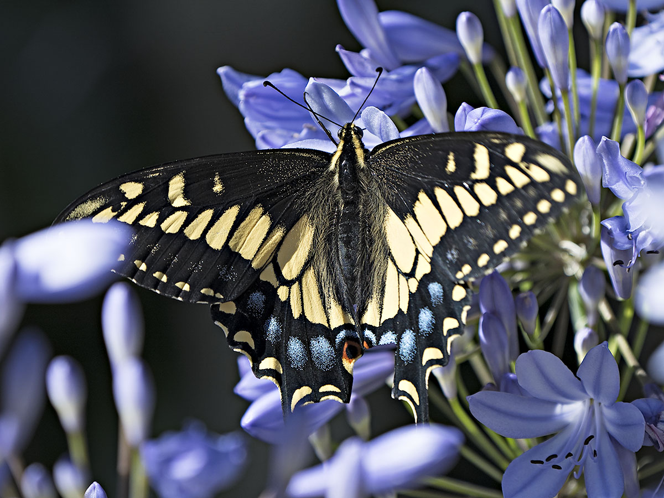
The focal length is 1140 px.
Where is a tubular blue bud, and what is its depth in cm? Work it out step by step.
Position in the image: (134, 398)
Endpoints: (130, 358), (137, 445)
Span in pixels = √((137 - 130)² + (445 - 358)²) = 87 px
True span ≈ 1.2 cm
Depth = focal length · true span / span in pixels = 1140 · 1.2 / 87 = 15.7 cm
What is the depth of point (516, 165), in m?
0.149
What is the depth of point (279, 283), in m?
0.170
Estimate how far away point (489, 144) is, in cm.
14.8
